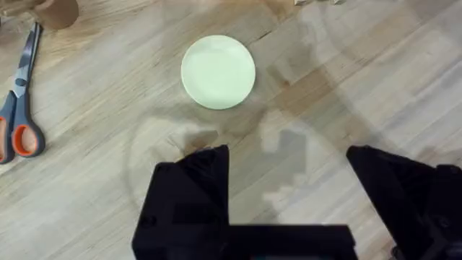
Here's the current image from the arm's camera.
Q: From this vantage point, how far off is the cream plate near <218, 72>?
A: roughly 410 mm
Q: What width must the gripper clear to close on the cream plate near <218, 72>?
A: roughly 116 mm
